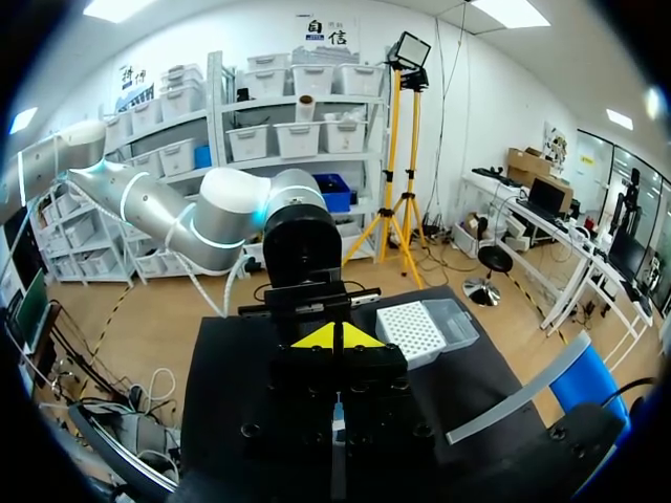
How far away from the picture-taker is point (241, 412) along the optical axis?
286 millimetres

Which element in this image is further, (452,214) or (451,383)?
(452,214)

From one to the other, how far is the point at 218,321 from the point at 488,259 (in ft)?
5.510

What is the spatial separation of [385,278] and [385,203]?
62.4cm

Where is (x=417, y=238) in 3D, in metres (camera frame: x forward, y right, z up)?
(2.320, 0.850, 0.079)

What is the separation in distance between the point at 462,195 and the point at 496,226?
0.551 metres

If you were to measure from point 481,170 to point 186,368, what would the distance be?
2937 mm

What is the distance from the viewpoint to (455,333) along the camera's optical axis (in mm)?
409

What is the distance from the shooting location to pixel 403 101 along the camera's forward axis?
1.707 meters

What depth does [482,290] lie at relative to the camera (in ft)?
5.176

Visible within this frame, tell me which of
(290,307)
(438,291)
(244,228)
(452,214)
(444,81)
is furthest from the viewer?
(452,214)

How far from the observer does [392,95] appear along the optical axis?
48.70 inches

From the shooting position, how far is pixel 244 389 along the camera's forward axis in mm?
330

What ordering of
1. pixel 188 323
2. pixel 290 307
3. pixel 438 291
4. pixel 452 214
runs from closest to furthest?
1. pixel 290 307
2. pixel 438 291
3. pixel 188 323
4. pixel 452 214

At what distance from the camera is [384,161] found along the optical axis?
1.496 metres

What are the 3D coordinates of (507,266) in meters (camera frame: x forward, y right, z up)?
(1.304, 1.258, -0.158)

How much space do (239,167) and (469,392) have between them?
63.13 inches

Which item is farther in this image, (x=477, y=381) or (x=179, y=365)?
(x=179, y=365)

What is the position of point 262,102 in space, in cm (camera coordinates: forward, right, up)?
(113.5, -49.3, 91.5)

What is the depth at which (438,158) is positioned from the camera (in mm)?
2086

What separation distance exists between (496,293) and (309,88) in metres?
2.148

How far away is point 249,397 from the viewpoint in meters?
0.316

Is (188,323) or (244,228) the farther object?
(188,323)
